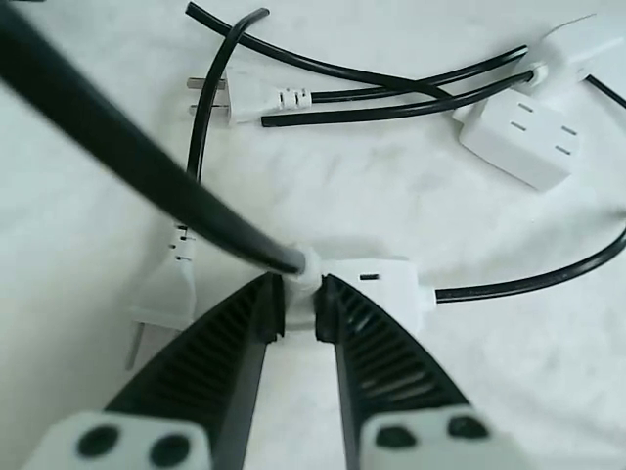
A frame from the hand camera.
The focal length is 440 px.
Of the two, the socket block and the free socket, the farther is the free socket.
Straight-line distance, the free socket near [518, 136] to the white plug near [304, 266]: 5 inches.
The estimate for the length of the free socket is 2 inches.
